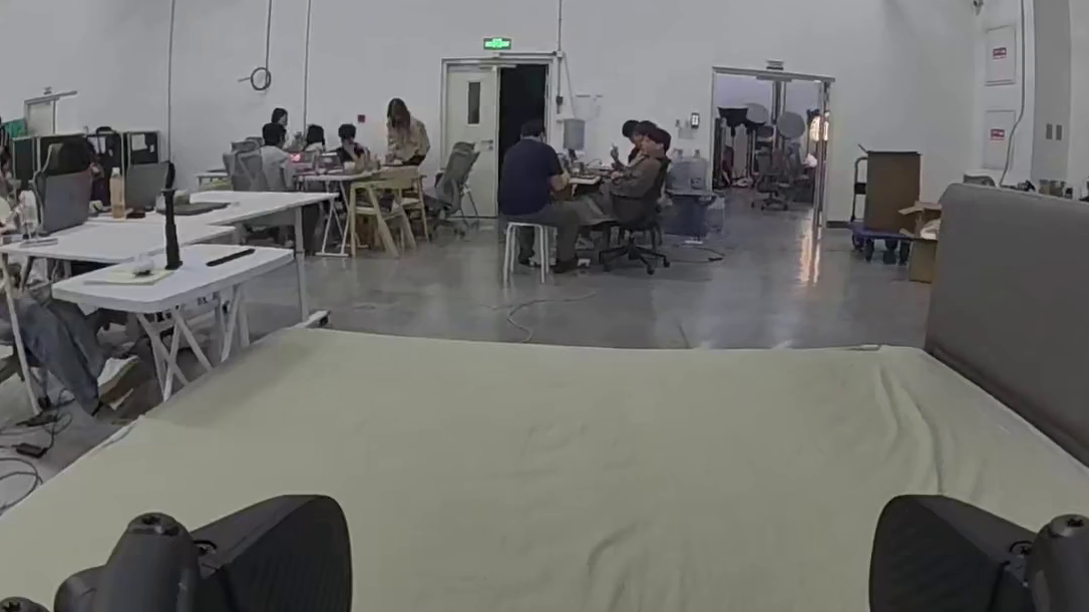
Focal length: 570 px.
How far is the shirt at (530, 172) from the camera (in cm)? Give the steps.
True size ≈ 56.5 cm
Opposite edges: (525, 214), (535, 138)
Size in pixels = √((535 - 525)² + (214 - 138)²) = 77 px
Distance = focal length · true size / size in pixels = 570 · 56.5 / 77 = 418.2 cm
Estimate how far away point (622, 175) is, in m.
4.60
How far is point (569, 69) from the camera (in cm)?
702.9
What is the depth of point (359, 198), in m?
4.93
